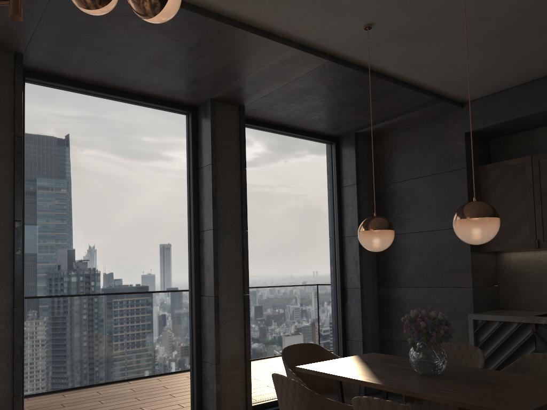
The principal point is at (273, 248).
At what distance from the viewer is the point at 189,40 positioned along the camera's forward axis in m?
3.25

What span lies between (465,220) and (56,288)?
9.83ft

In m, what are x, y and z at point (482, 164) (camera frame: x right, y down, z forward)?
(2.17, -0.87, 4.91)

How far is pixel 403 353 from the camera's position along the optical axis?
208 inches

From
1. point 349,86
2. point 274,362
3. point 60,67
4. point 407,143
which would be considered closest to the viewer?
point 60,67

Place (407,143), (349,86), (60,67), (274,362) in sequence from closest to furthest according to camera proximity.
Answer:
(60,67), (349,86), (274,362), (407,143)

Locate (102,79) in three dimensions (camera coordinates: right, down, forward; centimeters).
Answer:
(-140, -137, 385)

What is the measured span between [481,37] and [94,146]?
311 cm

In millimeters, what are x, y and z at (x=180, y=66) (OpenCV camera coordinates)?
(-722, -1404, 3652)

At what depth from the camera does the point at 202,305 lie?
4367 millimetres

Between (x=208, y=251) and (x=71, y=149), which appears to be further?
(x=208, y=251)

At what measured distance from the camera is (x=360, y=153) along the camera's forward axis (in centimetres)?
555

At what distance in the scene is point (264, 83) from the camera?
4008 millimetres

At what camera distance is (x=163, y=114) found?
433 cm

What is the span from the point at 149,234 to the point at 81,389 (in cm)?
139

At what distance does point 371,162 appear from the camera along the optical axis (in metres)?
5.66

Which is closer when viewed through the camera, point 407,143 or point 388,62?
point 388,62

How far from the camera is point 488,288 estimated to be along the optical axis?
4827mm

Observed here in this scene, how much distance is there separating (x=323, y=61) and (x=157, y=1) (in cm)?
224

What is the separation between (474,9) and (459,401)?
96.4 inches

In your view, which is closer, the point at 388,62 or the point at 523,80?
the point at 388,62

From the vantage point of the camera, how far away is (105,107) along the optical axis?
158 inches

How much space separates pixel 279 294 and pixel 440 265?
1.71m
